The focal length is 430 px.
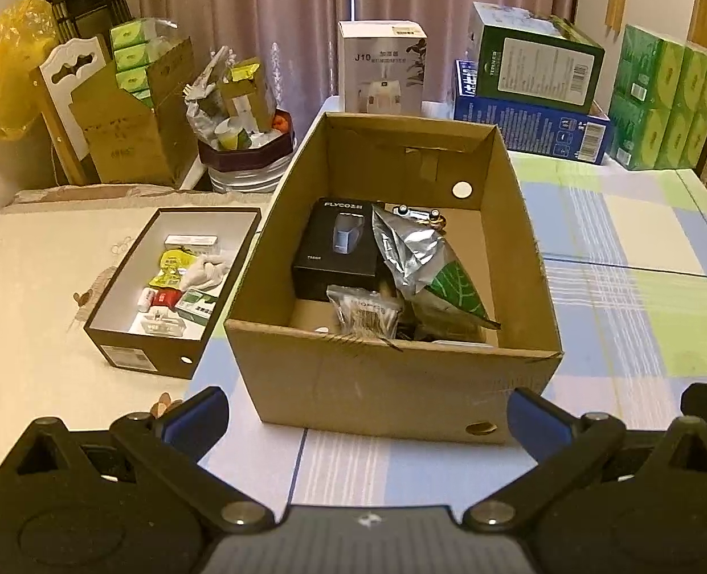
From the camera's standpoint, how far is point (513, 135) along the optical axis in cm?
65.4

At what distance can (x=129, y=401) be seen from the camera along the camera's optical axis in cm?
65.6

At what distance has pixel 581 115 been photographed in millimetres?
598

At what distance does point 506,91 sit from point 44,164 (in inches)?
61.12

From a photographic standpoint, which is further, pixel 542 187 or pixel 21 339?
pixel 21 339

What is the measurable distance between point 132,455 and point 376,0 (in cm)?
170.8

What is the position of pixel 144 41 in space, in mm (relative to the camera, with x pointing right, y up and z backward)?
(-698, 806, -1109)

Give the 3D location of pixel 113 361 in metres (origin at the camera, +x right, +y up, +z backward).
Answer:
(-0.440, -0.136, -0.683)

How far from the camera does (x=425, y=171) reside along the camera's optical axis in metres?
0.52

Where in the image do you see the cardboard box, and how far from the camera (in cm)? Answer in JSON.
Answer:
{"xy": [392, 383], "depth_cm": 27.3}

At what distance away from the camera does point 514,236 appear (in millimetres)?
369

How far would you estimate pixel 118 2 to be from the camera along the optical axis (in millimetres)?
1356

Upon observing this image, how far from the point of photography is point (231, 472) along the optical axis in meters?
0.31

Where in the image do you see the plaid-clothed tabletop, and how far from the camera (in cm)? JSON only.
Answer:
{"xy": [665, 281], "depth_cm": 45.8}

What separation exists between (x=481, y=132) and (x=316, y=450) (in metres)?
0.39

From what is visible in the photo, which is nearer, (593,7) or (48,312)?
(48,312)

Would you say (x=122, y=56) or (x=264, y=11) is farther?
(x=264, y=11)

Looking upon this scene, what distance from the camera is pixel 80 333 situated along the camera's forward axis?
2.509 ft
